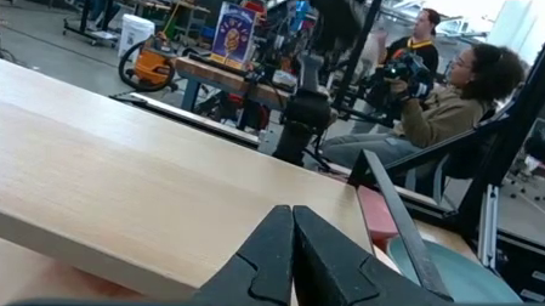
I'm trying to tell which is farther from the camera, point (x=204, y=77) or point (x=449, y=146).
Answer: point (x=204, y=77)
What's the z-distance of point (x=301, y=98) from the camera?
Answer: approx. 74.2 centimetres
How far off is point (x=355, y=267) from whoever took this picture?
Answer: approx. 6.9 centimetres
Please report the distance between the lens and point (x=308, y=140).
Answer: approx. 76.4 centimetres
